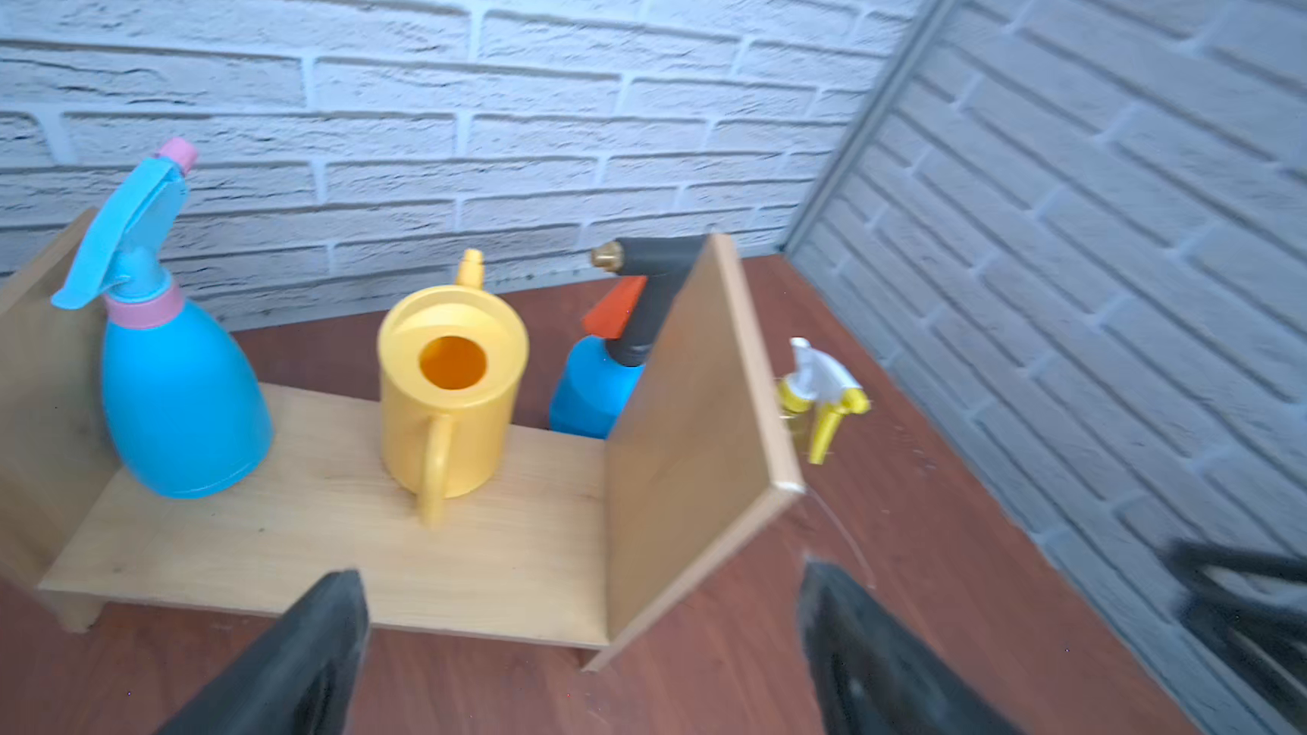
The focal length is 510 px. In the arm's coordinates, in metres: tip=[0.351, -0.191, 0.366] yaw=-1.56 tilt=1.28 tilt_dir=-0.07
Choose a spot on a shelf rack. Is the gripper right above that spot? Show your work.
Shelf rack: pixel (689, 442)
Where the gripper would land: below the picture
Gap right in the picture ≈ 0.090 m
Gap up in the picture ≈ 0.113 m
Picture right, in the arm's axes = (cos(yaw), sin(yaw)) = (cos(-1.56), sin(-1.56)) = (0.011, -1.000)
Picture up, in the arm's axes = (-sin(yaw), cos(yaw)) = (1.000, 0.011)
Move = gap right × picture right + gap up × picture up = 0.090 × (0.011, -1.000) + 0.113 × (1.000, 0.011) = (0.114, -0.089) m
Goal = tip + move = (0.351, -0.191) + (0.114, -0.089) = (0.465, -0.280) m
Length of the move = √(0.114² + (-0.089)²) = 0.145 m
Lined up (within 0.02 m)? 0.145 ≥ 0.02, so no
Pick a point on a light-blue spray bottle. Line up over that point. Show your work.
Light-blue spray bottle: pixel (186, 411)
Where the gripper would land: below the picture
Gap right in the picture ≈ -0.187 m
Gap up in the picture ≈ 0.136 m
Picture right, in the arm's axes = (cos(yaw), sin(yaw)) = (cos(-1.56), sin(-1.56)) = (0.011, -1.000)
Picture up, in the arm's axes = (-sin(yaw), cos(yaw)) = (1.000, 0.011)
Move = gap right × picture right + gap up × picture up = -0.187 × (0.011, -1.000) + 0.136 × (1.000, 0.011) = (0.134, 0.188) m
Goal = tip + move = (0.351, -0.191) + (0.134, 0.188) = (0.485, -0.003) m
Length of the move = √(0.134² + 0.188²) = 0.231 m
Lined up to begin with (within 0.02 m)? 0.231 ≥ 0.02, so no
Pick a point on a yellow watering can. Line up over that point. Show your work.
Yellow watering can: pixel (448, 424)
Where the gripper would land: below the picture
Gap right in the picture ≈ -0.040 m
Gap up in the picture ≈ 0.134 m
Picture right, in the arm's axes = (cos(yaw), sin(yaw)) = (cos(-1.56), sin(-1.56)) = (0.011, -1.000)
Picture up, in the arm's axes = (-sin(yaw), cos(yaw)) = (1.000, 0.011)
Move = gap right × picture right + gap up × picture up = -0.040 × (0.011, -1.000) + 0.134 × (1.000, 0.011) = (0.134, 0.041) m
Goal = tip + move = (0.351, -0.191) + (0.134, 0.041) = (0.485, -0.150) m
Length of the move = √(0.134² + 0.041²) = 0.140 m
Lined up to begin with (within 0.02 m)? 0.140 ≥ 0.02, so no
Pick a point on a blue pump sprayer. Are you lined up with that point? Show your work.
Blue pump sprayer: pixel (591, 386)
Where the gripper would land: below the picture
Gap right in the picture ≈ 0.071 m
Gap up in the picture ≈ 0.236 m
Picture right, in the arm's axes = (cos(yaw), sin(yaw)) = (cos(-1.56), sin(-1.56)) = (0.011, -1.000)
Picture up, in the arm's axes = (-sin(yaw), cos(yaw)) = (1.000, 0.011)
Move = gap right × picture right + gap up × picture up = 0.071 × (0.011, -1.000) + 0.236 × (1.000, 0.011) = (0.237, -0.068) m
Goal = tip + move = (0.351, -0.191) + (0.237, -0.068) = (0.588, -0.259) m
Length of the move = √(0.237² + (-0.068)²) = 0.247 m
Lined up (within 0.02 m)? 0.247 ≥ 0.02, so no
